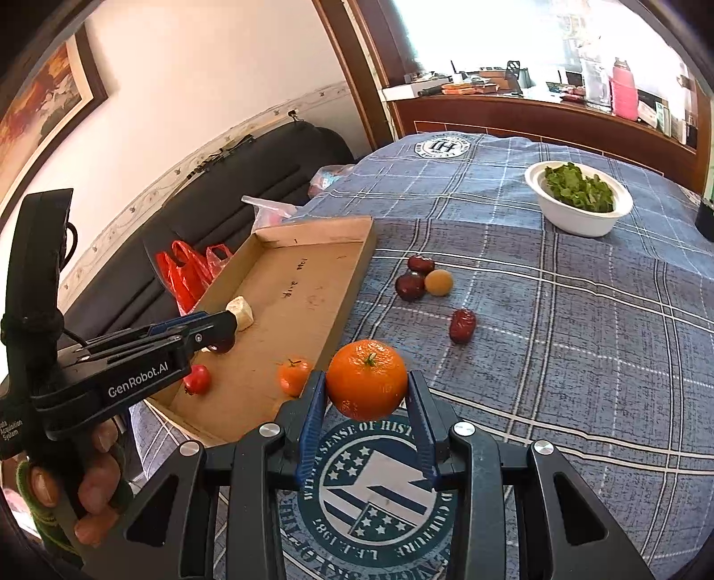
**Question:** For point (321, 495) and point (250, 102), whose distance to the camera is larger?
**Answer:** point (250, 102)

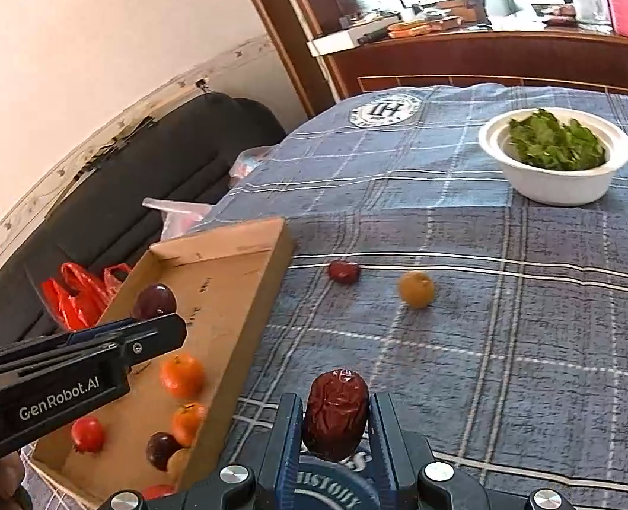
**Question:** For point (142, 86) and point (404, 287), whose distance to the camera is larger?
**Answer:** point (142, 86)

